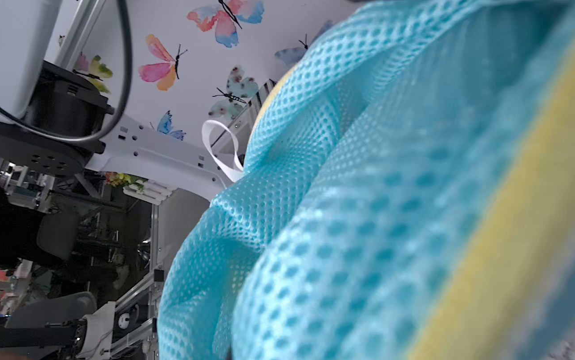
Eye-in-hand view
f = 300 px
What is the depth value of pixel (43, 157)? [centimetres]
Looks like 26.5 cm.
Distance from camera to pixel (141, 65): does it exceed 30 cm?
Yep
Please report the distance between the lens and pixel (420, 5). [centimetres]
Looks like 6.8 cm.
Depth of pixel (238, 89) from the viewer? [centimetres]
About 71.1 cm.
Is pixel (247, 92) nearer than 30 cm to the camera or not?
Nope
